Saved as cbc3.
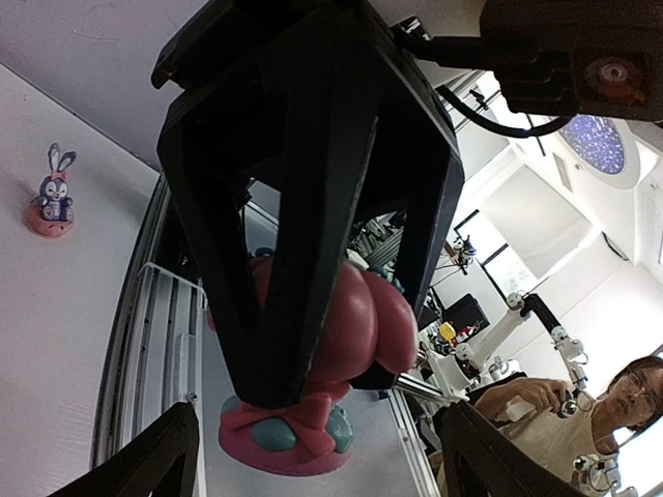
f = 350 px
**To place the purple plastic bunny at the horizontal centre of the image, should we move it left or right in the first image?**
right

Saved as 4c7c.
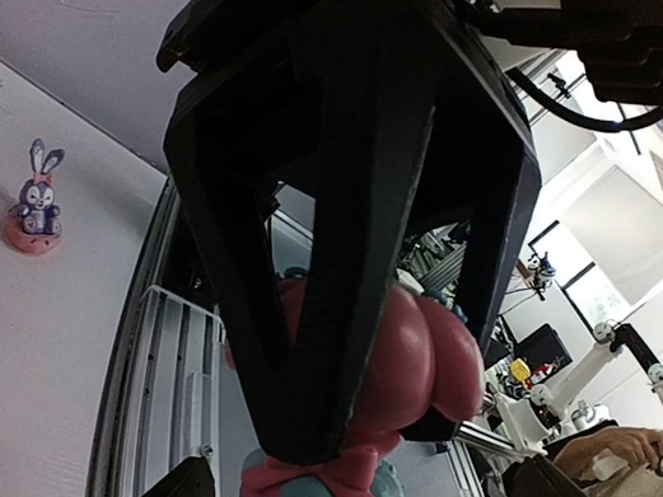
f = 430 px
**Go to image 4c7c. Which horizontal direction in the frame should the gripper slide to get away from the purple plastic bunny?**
right

